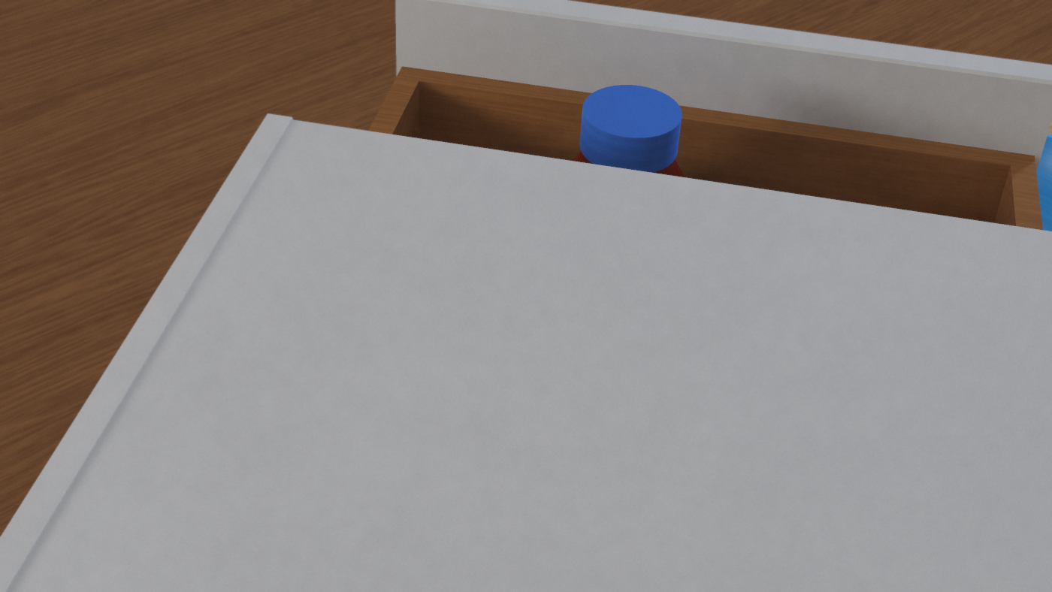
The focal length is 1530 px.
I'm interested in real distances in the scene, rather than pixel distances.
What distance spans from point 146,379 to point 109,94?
7.934 ft

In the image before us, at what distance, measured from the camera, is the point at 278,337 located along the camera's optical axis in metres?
0.353

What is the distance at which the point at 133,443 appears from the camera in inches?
12.78

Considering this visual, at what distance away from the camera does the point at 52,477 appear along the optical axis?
315 millimetres

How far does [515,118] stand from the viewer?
517mm

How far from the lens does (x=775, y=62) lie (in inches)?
19.42

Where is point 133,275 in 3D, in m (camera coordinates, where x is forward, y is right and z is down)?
(2.258, -0.581, -0.031)

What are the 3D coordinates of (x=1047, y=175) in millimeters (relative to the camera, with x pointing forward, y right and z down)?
(932, 319, -74)

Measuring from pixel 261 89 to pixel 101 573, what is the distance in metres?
2.448

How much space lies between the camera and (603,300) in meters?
0.369

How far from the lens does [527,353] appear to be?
13.89 inches

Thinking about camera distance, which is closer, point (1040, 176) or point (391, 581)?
point (391, 581)

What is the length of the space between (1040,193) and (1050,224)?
21mm

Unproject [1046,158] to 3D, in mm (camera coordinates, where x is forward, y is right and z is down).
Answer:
(933, 318, -84)

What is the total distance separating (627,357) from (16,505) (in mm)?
1693

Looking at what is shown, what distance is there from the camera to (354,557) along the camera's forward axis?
303 mm

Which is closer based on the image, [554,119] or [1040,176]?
[554,119]

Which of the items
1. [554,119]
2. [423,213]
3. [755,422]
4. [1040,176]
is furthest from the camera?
[1040,176]

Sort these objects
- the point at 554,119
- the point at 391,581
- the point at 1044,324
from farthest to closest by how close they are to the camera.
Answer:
the point at 554,119, the point at 1044,324, the point at 391,581

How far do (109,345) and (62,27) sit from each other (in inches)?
36.49

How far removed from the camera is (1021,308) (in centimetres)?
37.4

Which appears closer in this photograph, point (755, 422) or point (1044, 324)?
point (755, 422)

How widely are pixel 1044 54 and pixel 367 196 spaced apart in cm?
273.3
